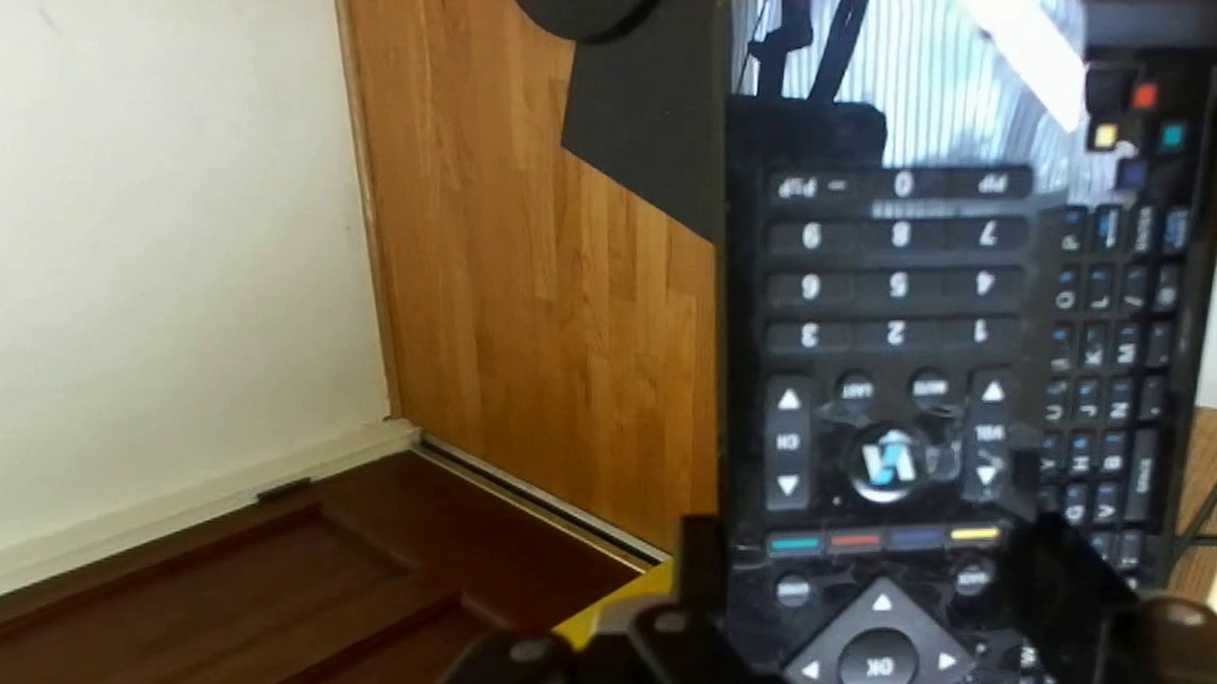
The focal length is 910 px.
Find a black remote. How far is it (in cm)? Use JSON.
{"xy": [981, 144], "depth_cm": 14.2}
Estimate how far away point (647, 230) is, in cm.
130.7
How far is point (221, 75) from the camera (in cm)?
164.3
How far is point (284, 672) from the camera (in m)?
1.363
